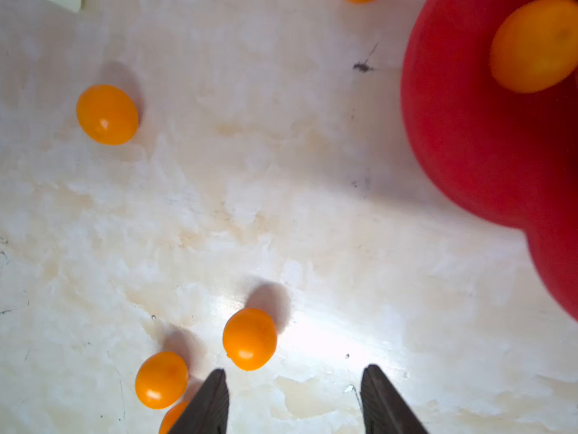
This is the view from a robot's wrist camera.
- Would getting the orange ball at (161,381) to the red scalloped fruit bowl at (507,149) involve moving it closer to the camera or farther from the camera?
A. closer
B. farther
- A.
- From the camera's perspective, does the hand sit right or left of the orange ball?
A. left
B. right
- B.
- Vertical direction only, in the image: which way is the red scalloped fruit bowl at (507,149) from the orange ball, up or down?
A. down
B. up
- B.
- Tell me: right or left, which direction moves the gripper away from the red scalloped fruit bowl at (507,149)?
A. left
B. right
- A.
